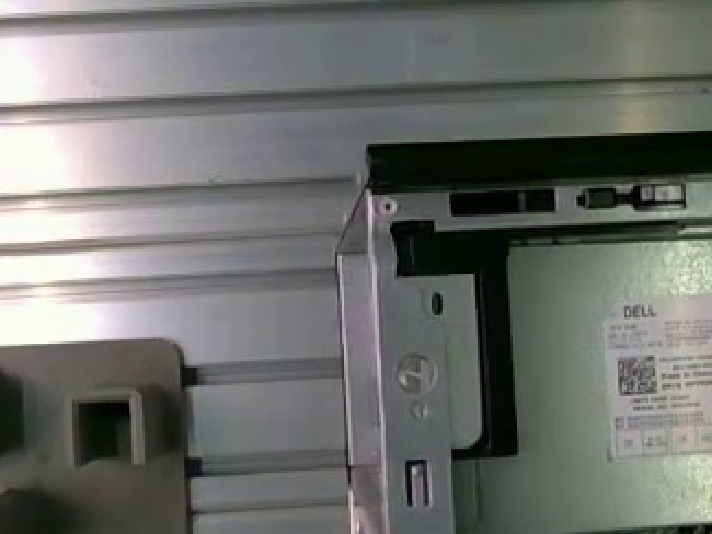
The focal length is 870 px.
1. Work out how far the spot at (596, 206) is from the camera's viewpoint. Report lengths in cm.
Depth: 22.2 cm.
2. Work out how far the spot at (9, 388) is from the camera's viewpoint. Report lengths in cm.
Depth: 36.6 cm.
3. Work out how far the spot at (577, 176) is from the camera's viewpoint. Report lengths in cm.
Depth: 22.2 cm.
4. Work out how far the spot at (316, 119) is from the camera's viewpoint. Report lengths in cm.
Depth: 39.1 cm.
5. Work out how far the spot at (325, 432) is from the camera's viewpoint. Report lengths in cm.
Depth: 37.8 cm.
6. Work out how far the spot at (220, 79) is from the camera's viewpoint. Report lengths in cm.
Depth: 39.0 cm.
